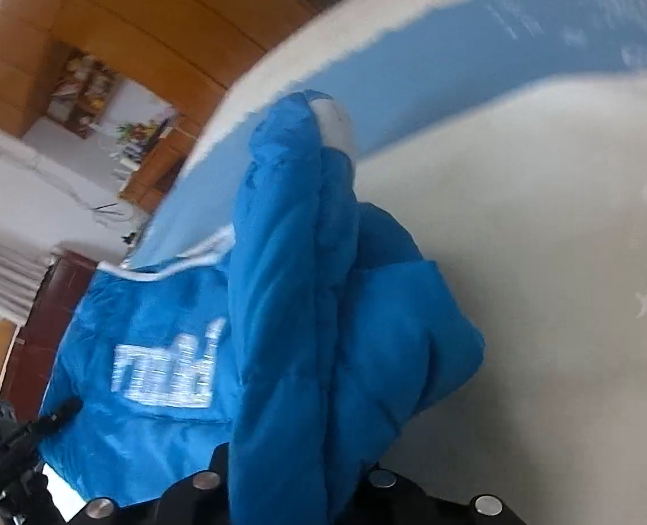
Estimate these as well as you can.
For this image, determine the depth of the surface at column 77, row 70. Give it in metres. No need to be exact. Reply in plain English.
It's 2.1 m away.
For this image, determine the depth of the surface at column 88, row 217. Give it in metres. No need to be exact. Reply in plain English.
About 2.6 m.
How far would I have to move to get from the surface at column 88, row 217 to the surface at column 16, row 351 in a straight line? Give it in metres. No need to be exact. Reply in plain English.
That's roughly 1.3 m.
